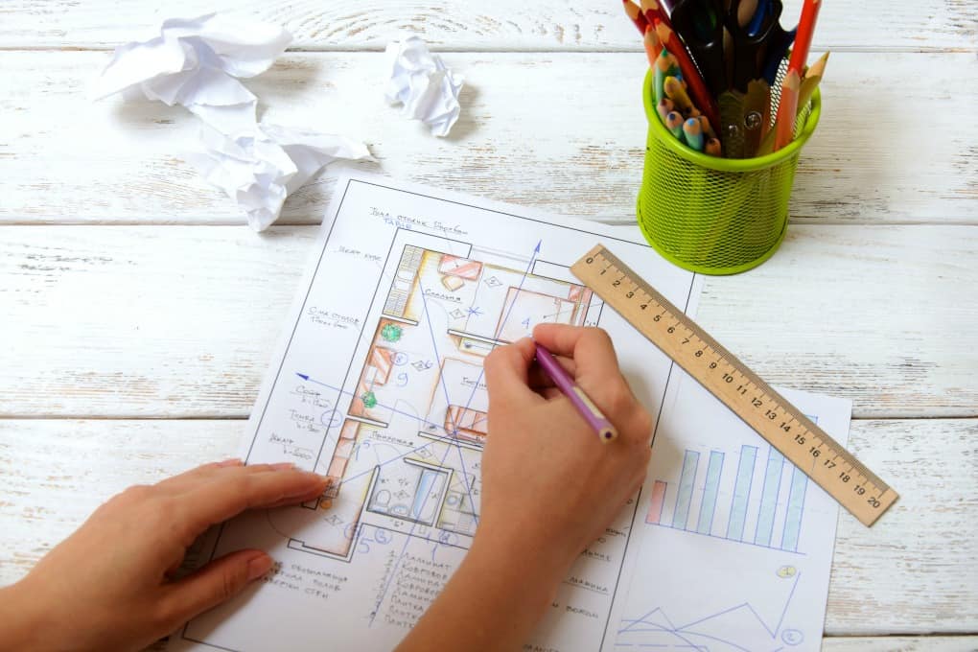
**Question:** Tell me how far into the scene the purple pen sits, measured from the camera. Answer in centimeters. A rough figure will do.
**Answer:** About 66 cm.

**Question:** Confirm or deny: the wooden ruler is wider than 4 cm. (Y/N)
**Answer:** N.

**Question:** What gripper opening do I need for the green mesh pencil holder (centimeters)? A rough figure will do.
**Answer:** Close to 8 cm.

**Question:** Looking at this photo, what's the depth of the wooden ruler (centimeters)? A rough figure will do.
**Answer:** Depth: 71 cm.

**Question:** Please, the length of the wooden ruler (centimeters)? A rough figure will do.
**Answer:** Roughly 21 cm at its longest.

